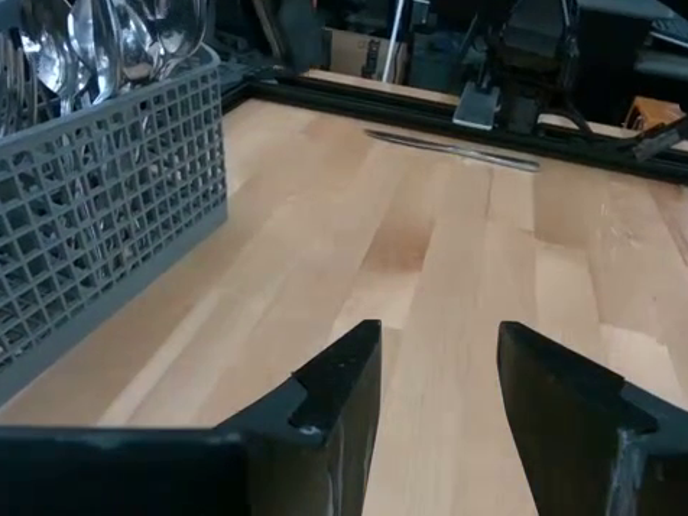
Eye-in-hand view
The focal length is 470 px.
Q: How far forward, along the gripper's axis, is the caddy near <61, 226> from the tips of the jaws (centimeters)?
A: Around 13.8 cm forward.
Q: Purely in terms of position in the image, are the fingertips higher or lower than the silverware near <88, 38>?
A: In the image, the fingertips appear lower than the silverware near <88, 38>.
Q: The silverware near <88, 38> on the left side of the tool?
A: Yes.
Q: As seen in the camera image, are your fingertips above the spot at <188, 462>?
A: Yes.
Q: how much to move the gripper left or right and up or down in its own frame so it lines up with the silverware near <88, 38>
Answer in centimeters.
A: It's 18.1 cm left and 8.5 cm up.
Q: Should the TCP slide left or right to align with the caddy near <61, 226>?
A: Hmm, left.
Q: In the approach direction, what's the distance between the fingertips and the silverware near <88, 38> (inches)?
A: Something like 7.8 in.
